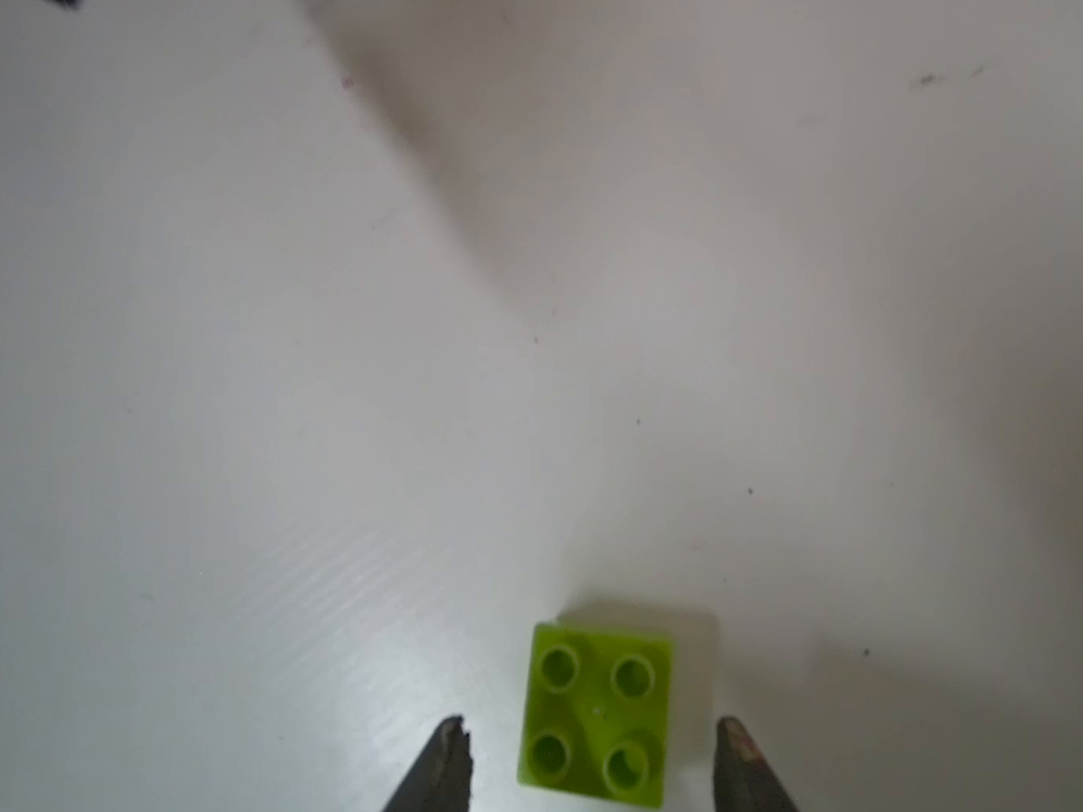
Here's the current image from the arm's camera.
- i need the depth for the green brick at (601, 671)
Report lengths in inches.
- ~4.6in
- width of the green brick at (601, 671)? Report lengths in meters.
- ~0.031m
